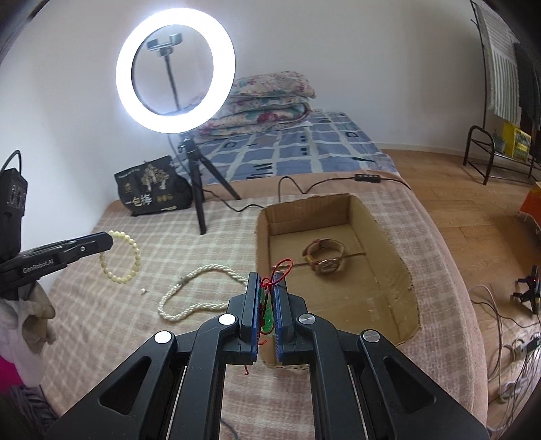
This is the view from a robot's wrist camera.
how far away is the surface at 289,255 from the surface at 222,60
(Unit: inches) Somewhere around 13.2 in.
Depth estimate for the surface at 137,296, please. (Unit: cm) The camera is 31.4 cm from the surface at 137,296.
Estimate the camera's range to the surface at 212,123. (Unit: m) 1.025 m from the camera.
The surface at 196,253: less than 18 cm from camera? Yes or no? no
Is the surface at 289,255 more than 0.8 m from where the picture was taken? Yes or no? no
